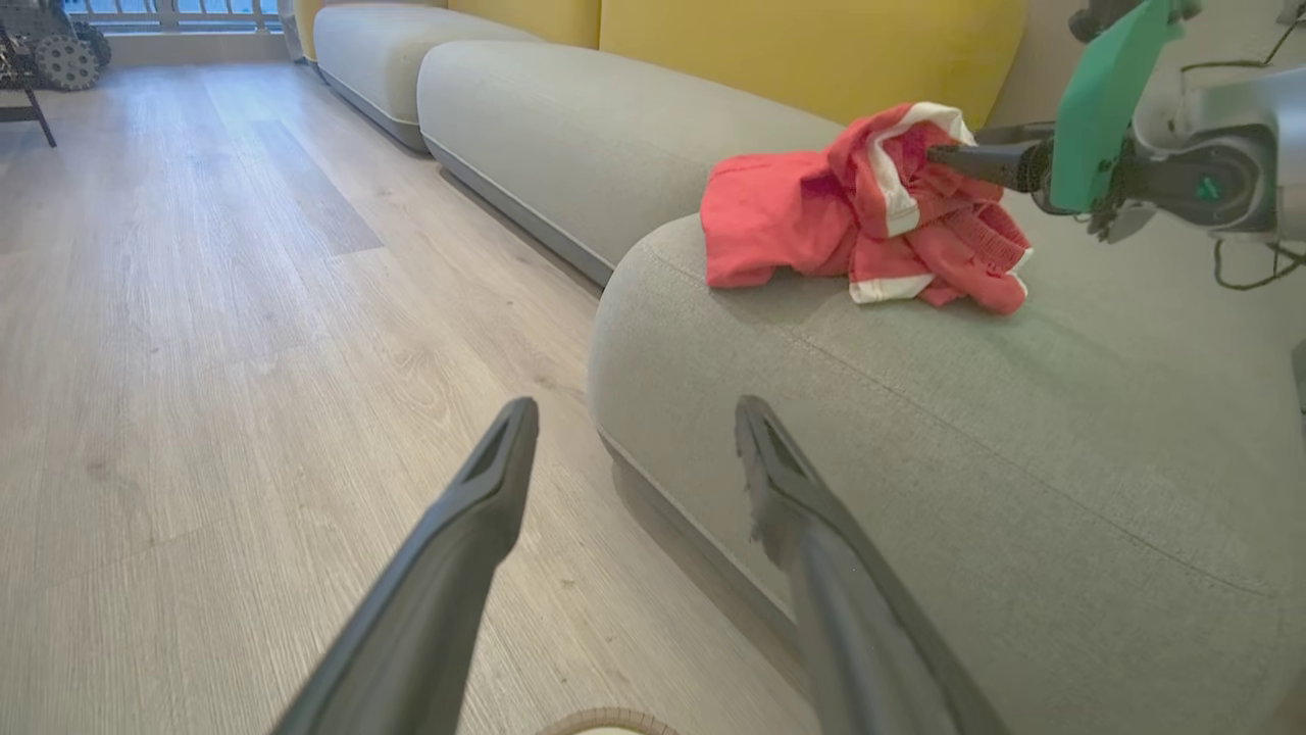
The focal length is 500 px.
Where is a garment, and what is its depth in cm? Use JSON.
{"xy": [854, 210], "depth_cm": 37.5}
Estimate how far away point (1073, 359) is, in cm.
33.9
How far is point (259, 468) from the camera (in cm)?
61.5
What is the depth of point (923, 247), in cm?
36.9
